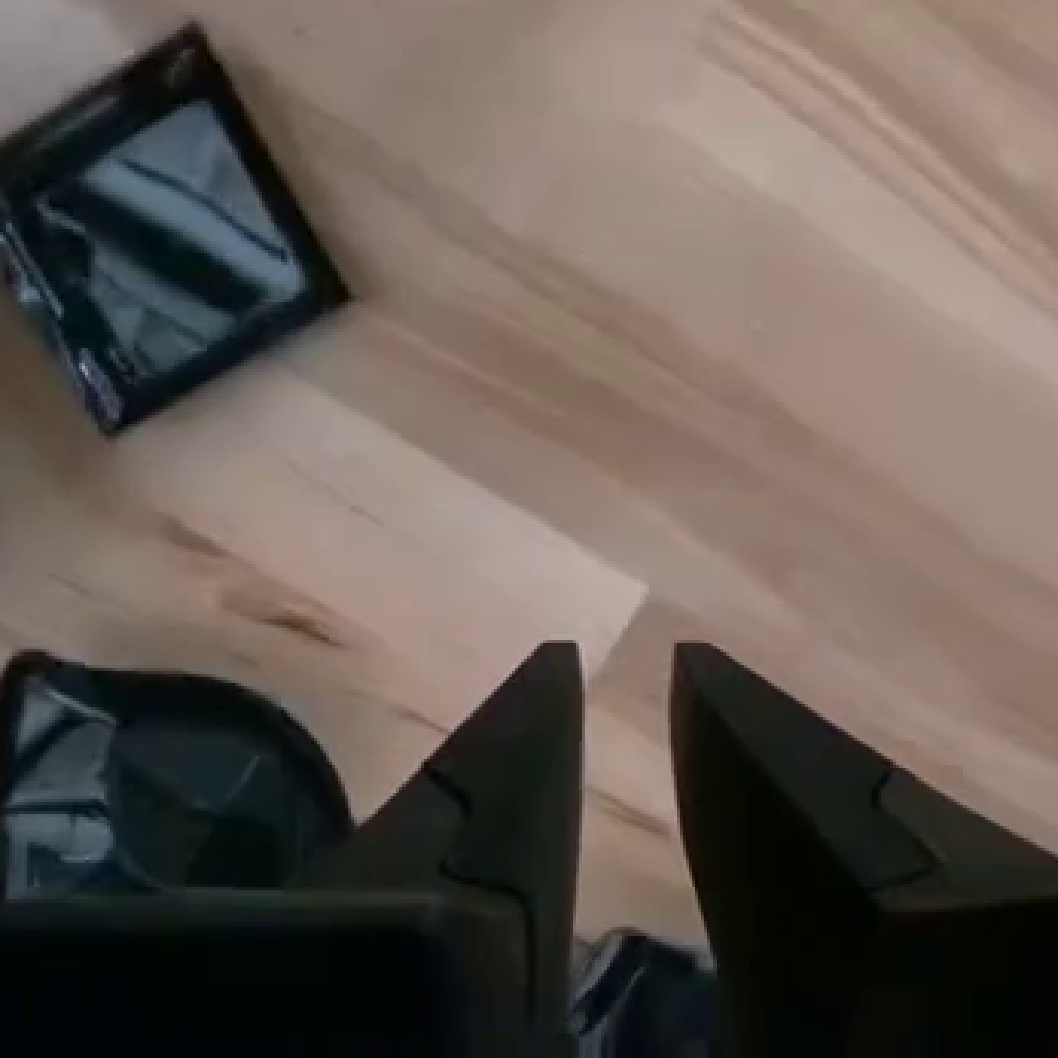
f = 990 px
1. open gripper how much for the square plate?
Options: 6 centimeters | 9 centimeters
6 centimeters
2. Estimate the distance between the camera and the square plate.
Options: 20 centimeters | 12 centimeters
20 centimeters
